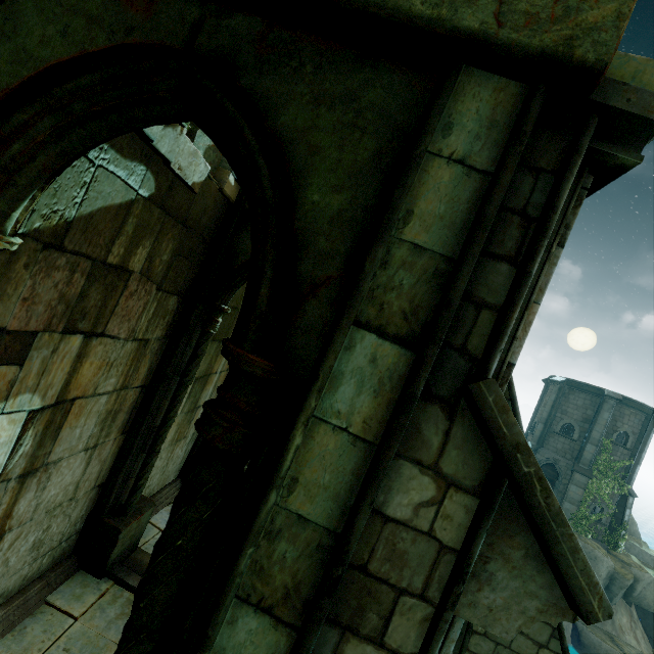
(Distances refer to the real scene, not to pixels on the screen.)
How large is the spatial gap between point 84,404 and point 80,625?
11.2 feet

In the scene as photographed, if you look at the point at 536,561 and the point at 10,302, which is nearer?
the point at 536,561

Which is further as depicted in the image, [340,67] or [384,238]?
[340,67]

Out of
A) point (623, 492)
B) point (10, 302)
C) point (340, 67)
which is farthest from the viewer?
point (623, 492)

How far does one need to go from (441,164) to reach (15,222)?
2.79 meters

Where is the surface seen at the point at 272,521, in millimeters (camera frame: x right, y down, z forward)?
(-269, 958, 1609)

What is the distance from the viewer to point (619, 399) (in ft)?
72.1

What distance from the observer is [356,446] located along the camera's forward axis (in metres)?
1.60

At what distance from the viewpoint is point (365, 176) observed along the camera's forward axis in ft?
5.71

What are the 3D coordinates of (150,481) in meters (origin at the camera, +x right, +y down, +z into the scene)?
(-4.11, 3.61, 7.63)

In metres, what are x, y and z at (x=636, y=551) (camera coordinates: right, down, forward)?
(22.19, 16.10, 23.47)

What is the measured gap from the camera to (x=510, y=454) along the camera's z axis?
153 centimetres

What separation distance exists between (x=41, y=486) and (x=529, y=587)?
5.64 metres

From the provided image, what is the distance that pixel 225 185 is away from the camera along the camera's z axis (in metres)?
5.45

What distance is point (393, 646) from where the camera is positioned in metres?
1.58

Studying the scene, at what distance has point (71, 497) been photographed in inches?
200

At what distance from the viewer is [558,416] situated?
24.6 metres

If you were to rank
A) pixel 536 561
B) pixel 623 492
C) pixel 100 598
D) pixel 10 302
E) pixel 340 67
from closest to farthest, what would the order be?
pixel 536 561
pixel 340 67
pixel 10 302
pixel 100 598
pixel 623 492

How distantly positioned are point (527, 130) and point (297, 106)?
46.8 inches

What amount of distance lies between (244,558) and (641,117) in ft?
9.40

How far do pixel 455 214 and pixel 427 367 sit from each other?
2.55ft

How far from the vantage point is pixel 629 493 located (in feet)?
71.5

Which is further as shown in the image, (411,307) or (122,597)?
(122,597)
